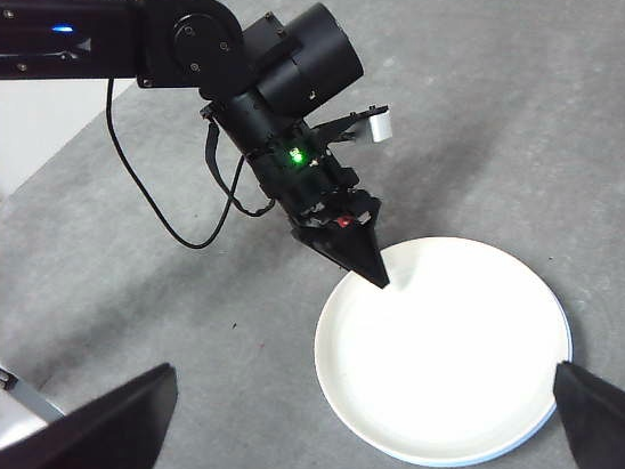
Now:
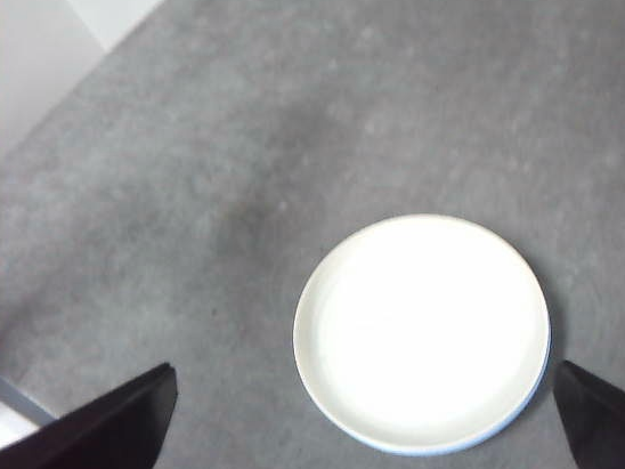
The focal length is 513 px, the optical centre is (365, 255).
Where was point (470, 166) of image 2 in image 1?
[486, 191]
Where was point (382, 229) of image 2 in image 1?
[399, 250]
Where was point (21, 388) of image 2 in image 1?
[43, 394]
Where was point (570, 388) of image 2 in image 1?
on the gripper
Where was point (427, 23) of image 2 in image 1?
[446, 54]
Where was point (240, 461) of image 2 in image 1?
out of view
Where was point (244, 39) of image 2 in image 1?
hidden
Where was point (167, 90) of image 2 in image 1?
[194, 112]
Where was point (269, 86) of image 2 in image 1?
hidden
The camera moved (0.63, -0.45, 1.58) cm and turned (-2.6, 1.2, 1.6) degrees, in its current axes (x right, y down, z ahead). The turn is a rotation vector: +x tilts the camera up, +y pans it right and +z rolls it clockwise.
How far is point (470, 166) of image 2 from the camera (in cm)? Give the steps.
Match in image 1: (486, 191)
Lens distortion: small
Without the rotation = (486, 191) rotated by (2.6, -1.2, -1.6) degrees = (473, 164)
Parallax in x = 473 − 470 = 3 px, too small to triangulate
Estimated depth ≈ 51.6 cm
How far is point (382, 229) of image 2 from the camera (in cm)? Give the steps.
Match in image 1: (399, 250)
Lens distortion: small
Without the rotation = (399, 250) rotated by (2.6, -1.2, -1.6) degrees = (388, 226)
Parallax in x = 388 − 382 = 6 px, too small to triangulate
Estimated depth ≈ 47.7 cm
